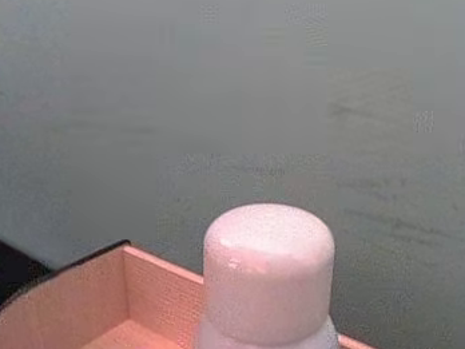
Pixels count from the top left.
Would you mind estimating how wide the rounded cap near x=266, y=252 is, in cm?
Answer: Approximately 3.1 centimeters.
